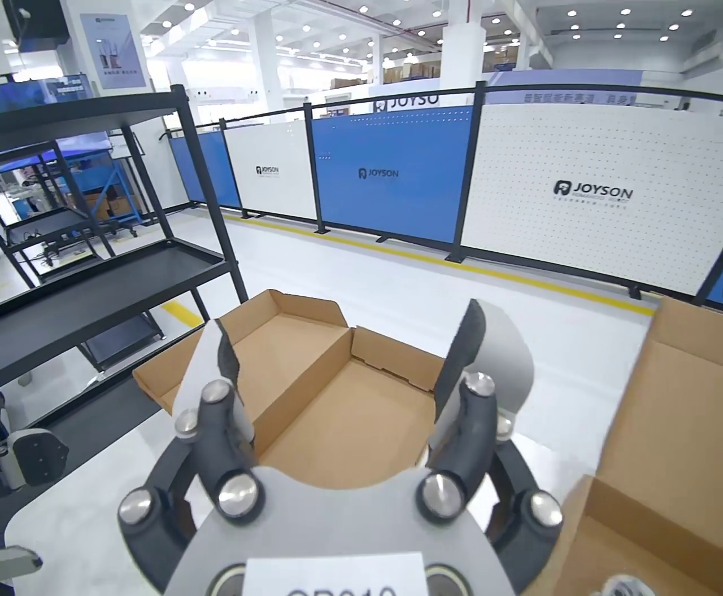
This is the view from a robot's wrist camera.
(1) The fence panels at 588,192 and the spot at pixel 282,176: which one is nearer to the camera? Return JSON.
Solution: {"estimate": "fence panels at 588,192"}
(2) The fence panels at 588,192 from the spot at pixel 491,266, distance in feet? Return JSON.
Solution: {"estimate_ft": 2.2}
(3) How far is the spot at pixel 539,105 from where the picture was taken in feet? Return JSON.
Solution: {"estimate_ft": 4.2}
